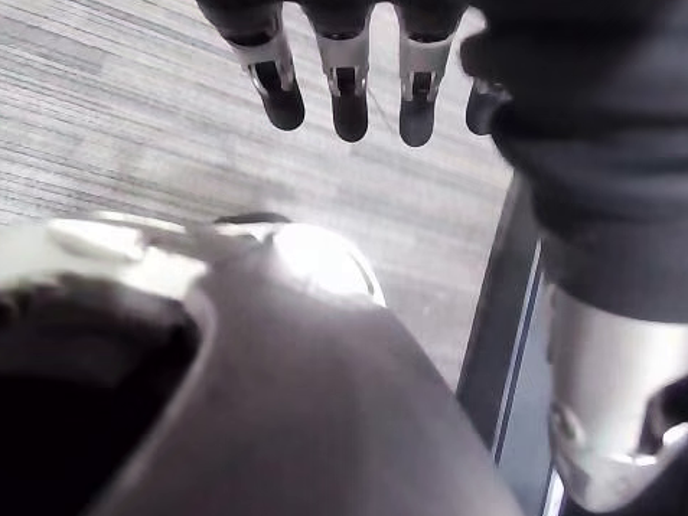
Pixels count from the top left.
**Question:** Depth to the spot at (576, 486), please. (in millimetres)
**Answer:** Somewhere near 99 mm.

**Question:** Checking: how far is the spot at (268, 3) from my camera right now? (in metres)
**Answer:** 0.102 m.

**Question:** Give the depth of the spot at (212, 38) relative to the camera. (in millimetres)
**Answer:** About 585 mm from the camera.

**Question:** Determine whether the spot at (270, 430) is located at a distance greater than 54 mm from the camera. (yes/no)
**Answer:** Yes.

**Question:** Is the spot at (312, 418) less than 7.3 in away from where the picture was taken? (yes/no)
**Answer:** Yes.

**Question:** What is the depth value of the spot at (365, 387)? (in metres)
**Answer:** The depth is 0.126 m.

